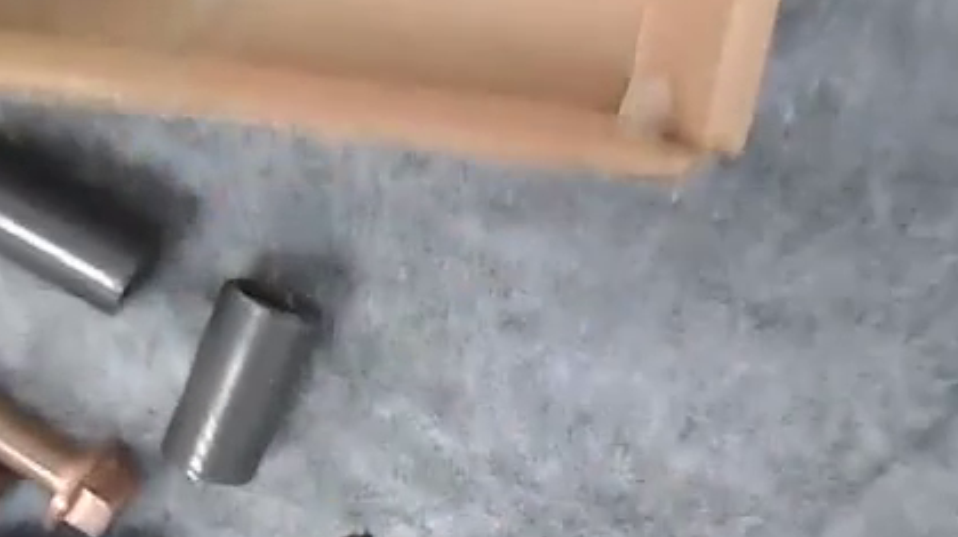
0.007 m: is the sleeve wider than that?

yes

Give an estimate of the distance between the cardboard box at column 250, row 81 and the sleeve at column 236, row 378. I need it in m.

about 0.048 m

Can u tell how long the sleeve is
I need it in m.

about 0.036 m

